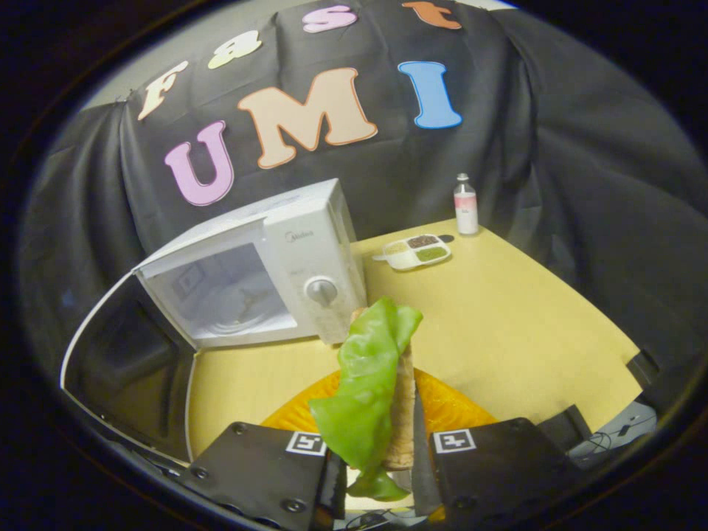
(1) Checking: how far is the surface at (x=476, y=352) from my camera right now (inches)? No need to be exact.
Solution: I'd say 12 inches.
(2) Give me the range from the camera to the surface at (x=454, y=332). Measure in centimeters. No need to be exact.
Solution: Its depth is about 35 centimeters.
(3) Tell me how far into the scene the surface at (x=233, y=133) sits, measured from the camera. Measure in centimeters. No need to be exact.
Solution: Its depth is about 54 centimeters.
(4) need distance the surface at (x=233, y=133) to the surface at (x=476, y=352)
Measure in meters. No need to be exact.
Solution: The distance is about 0.86 meters.
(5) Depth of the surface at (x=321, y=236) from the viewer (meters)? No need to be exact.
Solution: The camera is 0.29 meters from the surface at (x=321, y=236).
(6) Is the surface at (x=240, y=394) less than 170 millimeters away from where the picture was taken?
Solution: No.
